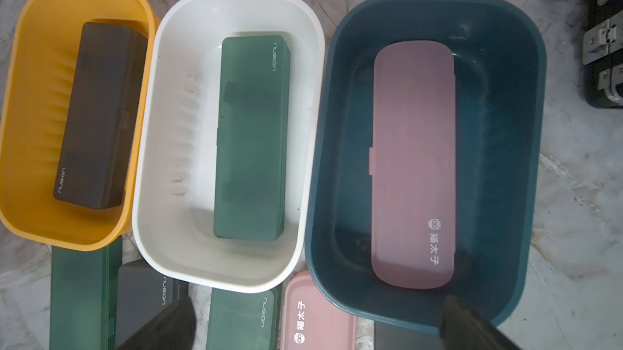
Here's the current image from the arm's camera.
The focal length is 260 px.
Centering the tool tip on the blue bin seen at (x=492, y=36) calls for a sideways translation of 14 cm right.
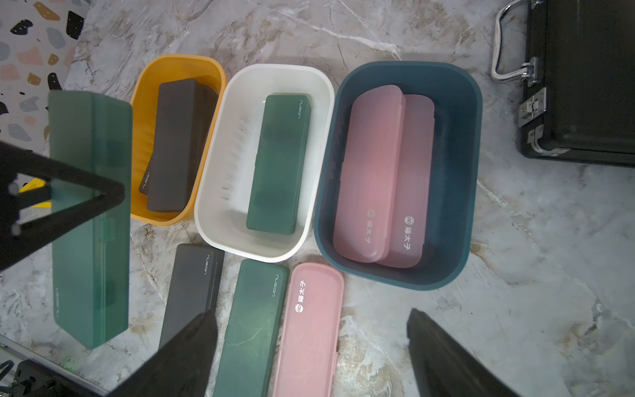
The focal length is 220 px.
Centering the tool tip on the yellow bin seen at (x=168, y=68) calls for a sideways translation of 25 cm left.
